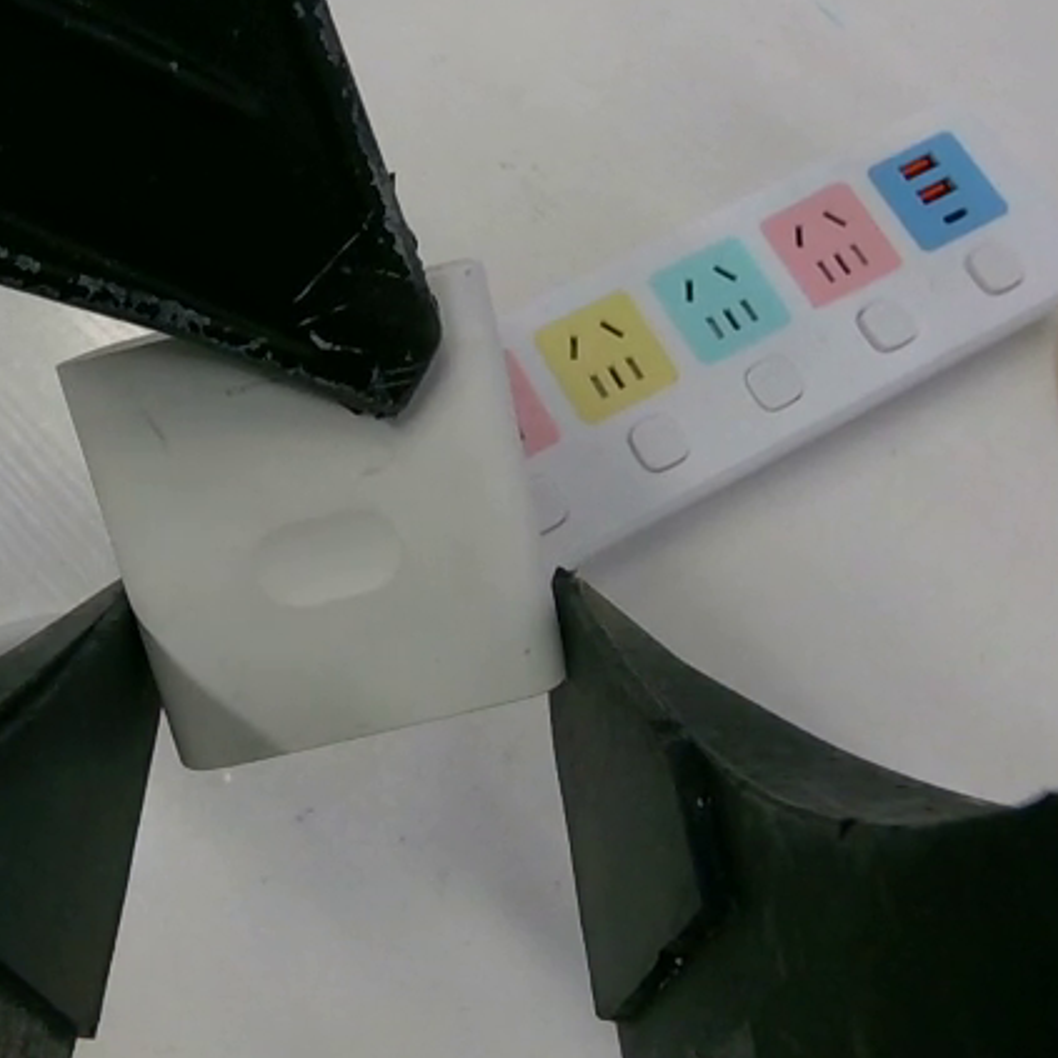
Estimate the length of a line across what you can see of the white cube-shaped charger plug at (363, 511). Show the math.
Real span ≈ 5.1 cm
Opposite edges: (121, 570), (522, 473)
Span in the image = √((522 - 121)² + (570 - 473)²) = 413 px
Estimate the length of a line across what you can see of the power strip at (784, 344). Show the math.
Real span ≈ 7.7 cm
Opposite edges: (715, 214), (829, 428)
Span in the image = √((829 - 715)² + (428 - 214)²) = 242 px
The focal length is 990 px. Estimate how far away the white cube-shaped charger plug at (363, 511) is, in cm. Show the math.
Distance from the camera = focal length × real span / span in the image = 990 × 5.1 / 413 = 12.2 cm
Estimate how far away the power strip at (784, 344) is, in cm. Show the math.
Distance from the camera = focal length × real span / span in the image = 990 × 7.7 / 242 = 31.5 cm
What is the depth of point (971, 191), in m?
0.316
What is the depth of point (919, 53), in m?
0.366
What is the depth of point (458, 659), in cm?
12.7
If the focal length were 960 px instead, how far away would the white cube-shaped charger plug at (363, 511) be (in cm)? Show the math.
Distance from the camera = focal length × real span / span in the image = 960 × 5.1 / 413 = 11.9 cm
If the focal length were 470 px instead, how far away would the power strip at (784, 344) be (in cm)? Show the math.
Distance from the camera = focal length × real span / span in the image = 470 × 7.7 / 242 = 15.0 cm
